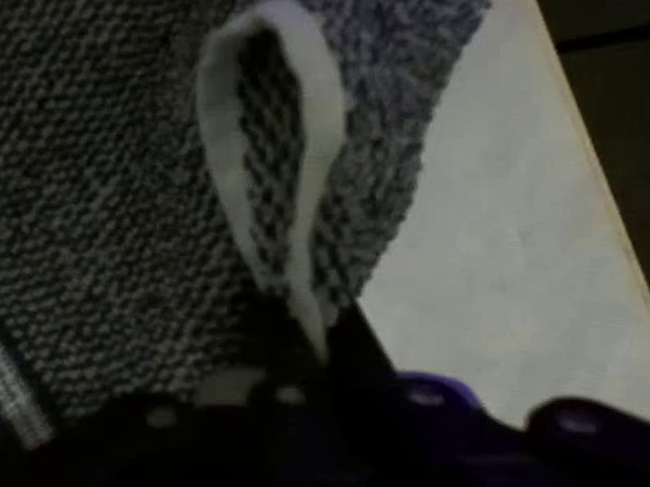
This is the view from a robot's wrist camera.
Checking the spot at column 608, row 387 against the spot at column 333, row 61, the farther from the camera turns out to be the spot at column 608, row 387.
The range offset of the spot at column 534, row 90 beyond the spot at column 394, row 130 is twenty-seven centimetres.
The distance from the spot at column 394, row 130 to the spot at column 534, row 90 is twenty-eight centimetres.
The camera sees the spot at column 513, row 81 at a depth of forty-two centimetres.
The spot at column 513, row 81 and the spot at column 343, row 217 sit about twenty-eight centimetres from each other.
